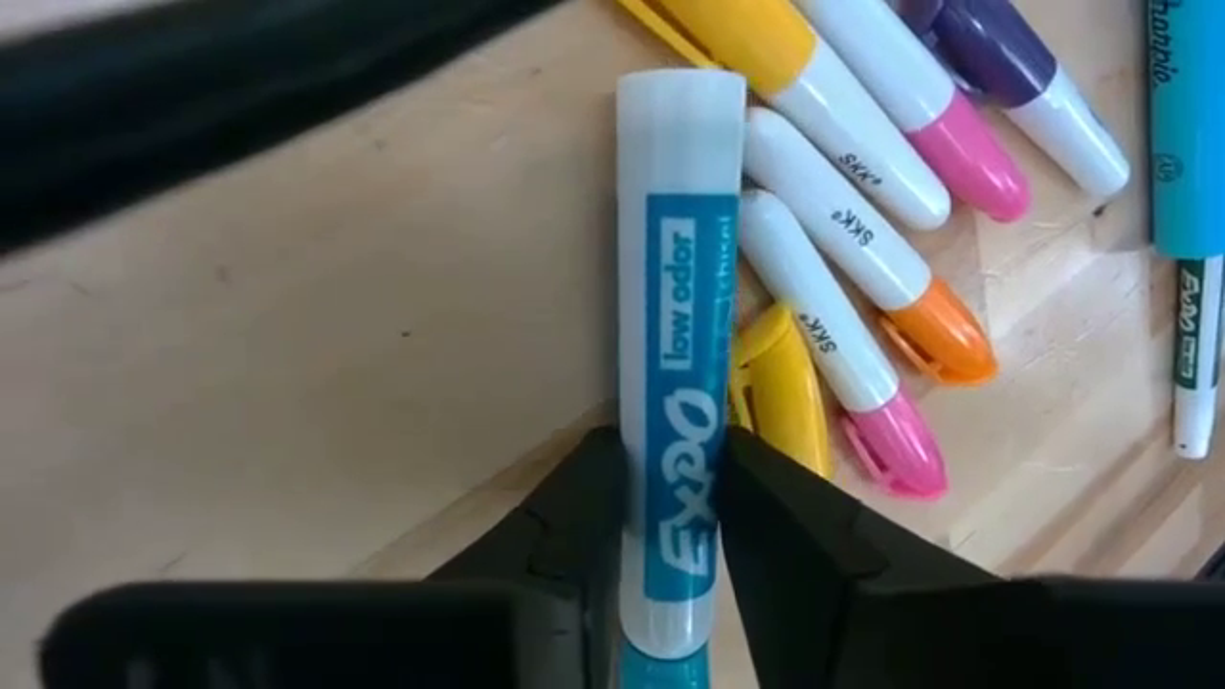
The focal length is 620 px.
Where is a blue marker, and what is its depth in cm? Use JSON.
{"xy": [678, 104], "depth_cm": 8.3}
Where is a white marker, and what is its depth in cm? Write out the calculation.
Pixel: (883, 422)
Edge pixels: (816, 359), (866, 331)
Apparent size = √((866 − 816)² + (359 − 331)²) = 57 px
Real size ≈ 1.0 cm
Distance = focal length × real size / apparent size = 620 × 1.0 / 57 = 10.9 cm
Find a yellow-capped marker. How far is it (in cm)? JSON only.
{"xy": [772, 381], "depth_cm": 10.7}
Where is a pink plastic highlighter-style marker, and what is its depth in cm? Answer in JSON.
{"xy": [904, 77], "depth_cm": 9.9}
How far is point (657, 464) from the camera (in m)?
0.098
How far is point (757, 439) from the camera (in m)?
0.099
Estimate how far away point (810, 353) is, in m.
0.111
